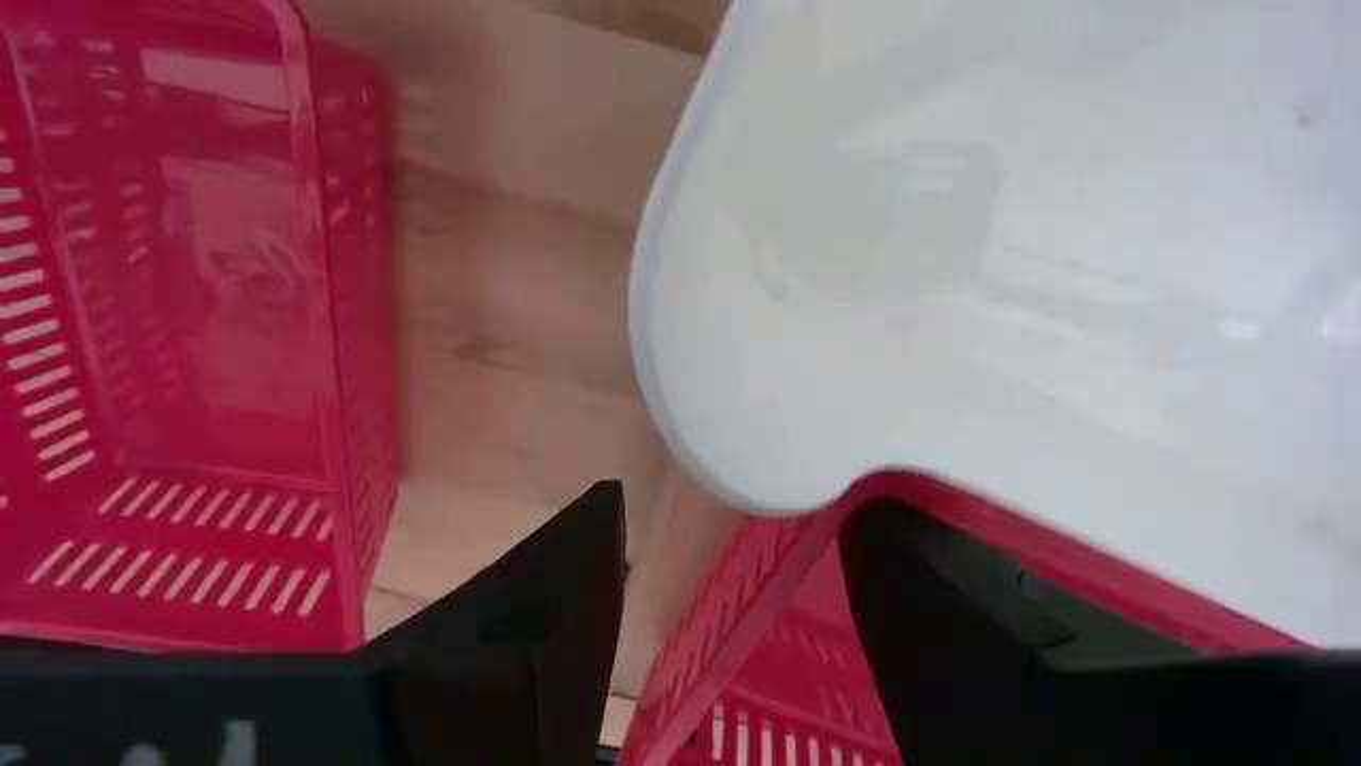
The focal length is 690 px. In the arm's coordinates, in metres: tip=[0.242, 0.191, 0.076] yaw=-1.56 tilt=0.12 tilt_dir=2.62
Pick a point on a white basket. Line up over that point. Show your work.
White basket: pixel (1021, 277)
Going straight down, the gripper lands at: (736, 316)
Offset right in the picture: about 0.071 m
Offset up in the picture: about 0.013 m
Picture right, in the arm's axes = (cos(yaw), sin(yaw)) = (cos(-1.56), sin(-1.56)) = (0.011, -1.000)
Picture up, in the arm's axes = (-sin(yaw), cos(yaw)) = (1.000, 0.011)
Move = offset right * picture right + offset up * picture up = 0.071 * (0.011, -1.000) + 0.013 * (1.000, 0.011) = (0.014, -0.071) m
New position = tip + move = (0.242, 0.191) + (0.014, -0.071) = (0.256, 0.120) m
Length of the move = sqrt(0.014^2 + (-0.071)^2) = 0.072 m
Lined up before the move (within 0.02 m)? 0.072 >= 0.02, so no
